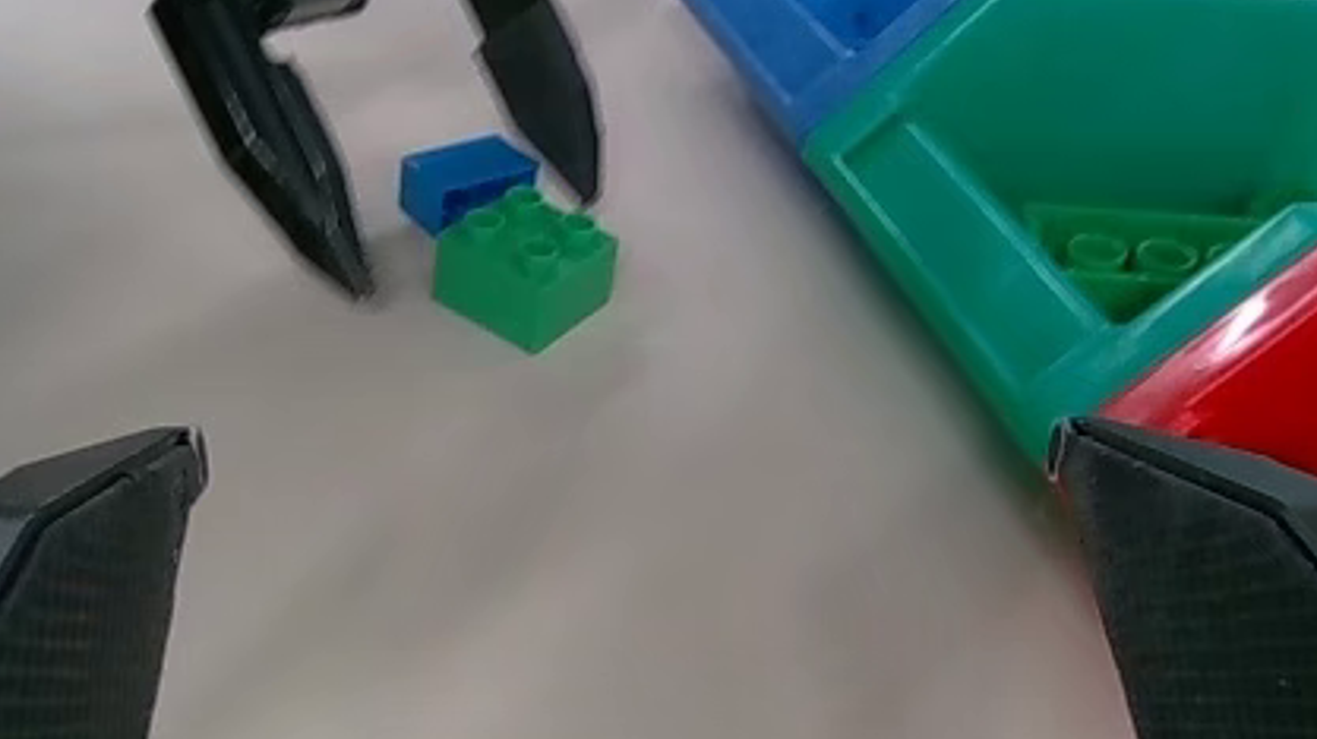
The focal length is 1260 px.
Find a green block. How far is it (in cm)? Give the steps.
Position in the image: (525, 270)
Edge pixels: (449, 228), (604, 306)
Apparent size = √((604 - 449)² + (306 - 228)²) = 174 px
Actual size ≈ 4.1 cm
Distance = focal length × actual size / apparent size = 1260 × 4.1 / 174 = 29.7 cm
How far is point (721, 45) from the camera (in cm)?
36.7
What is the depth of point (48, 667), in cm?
7.2
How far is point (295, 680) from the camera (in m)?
0.21
